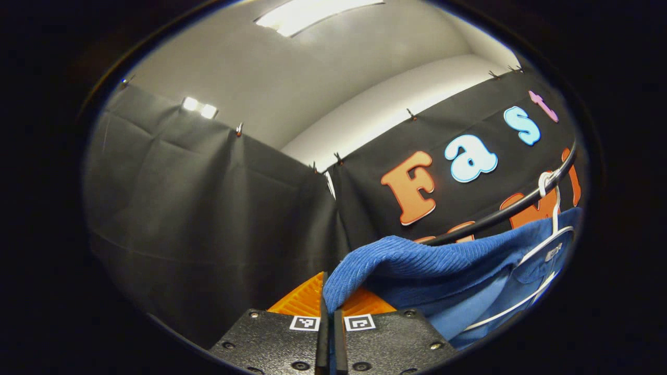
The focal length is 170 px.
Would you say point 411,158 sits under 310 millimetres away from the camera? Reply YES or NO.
NO
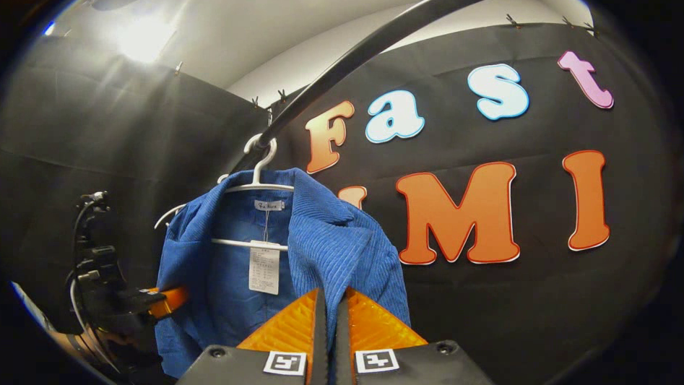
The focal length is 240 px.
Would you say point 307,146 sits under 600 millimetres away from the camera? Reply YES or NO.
NO
